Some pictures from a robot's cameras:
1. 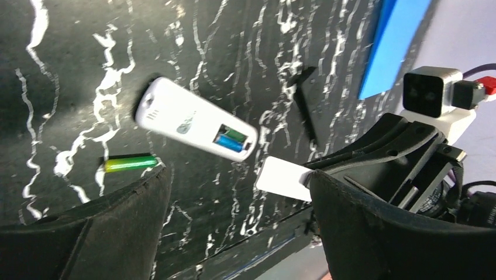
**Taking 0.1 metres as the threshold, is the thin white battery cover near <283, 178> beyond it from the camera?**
Yep.

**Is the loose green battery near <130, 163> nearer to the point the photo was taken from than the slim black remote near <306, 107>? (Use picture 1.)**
Yep.

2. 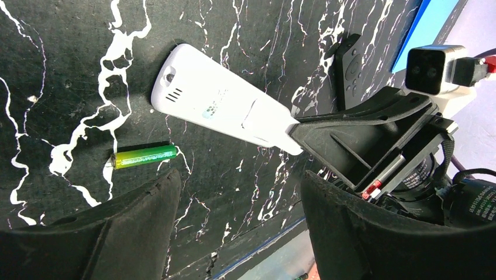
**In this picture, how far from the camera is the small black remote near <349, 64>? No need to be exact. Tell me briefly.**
Roughly 0.29 metres from the viewpoint.

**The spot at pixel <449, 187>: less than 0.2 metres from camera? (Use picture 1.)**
Nope.

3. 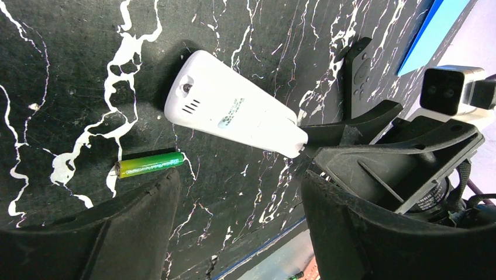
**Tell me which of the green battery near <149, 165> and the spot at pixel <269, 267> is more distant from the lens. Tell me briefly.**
the spot at pixel <269, 267>

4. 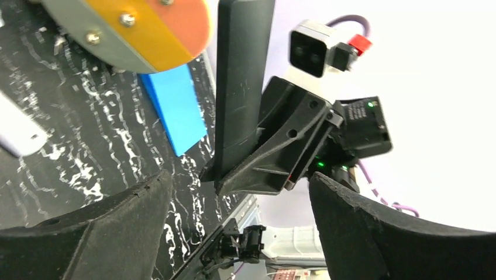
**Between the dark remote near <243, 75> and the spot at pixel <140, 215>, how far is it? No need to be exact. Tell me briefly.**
I get 0.10 metres.

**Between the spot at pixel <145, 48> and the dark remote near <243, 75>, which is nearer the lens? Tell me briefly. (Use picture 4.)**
It's the dark remote near <243, 75>.

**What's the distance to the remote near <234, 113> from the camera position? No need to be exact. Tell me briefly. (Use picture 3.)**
I'd say 0.17 metres.

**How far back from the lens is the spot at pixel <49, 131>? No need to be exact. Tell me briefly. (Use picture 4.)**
About 0.37 metres.

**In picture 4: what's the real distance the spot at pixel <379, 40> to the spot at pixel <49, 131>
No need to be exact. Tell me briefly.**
I'd say 0.77 metres.

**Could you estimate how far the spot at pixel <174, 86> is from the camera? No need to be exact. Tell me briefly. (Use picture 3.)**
Around 0.14 metres.

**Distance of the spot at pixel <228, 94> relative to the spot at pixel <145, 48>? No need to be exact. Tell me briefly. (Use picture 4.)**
That's roughly 0.33 metres.

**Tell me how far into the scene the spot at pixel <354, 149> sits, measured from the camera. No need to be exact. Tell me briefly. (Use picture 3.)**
I'd say 0.19 metres.

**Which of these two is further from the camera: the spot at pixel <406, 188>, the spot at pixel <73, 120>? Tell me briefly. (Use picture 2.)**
Looks like the spot at pixel <406, 188>.

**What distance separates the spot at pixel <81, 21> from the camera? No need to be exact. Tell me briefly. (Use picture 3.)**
Close to 0.11 metres.

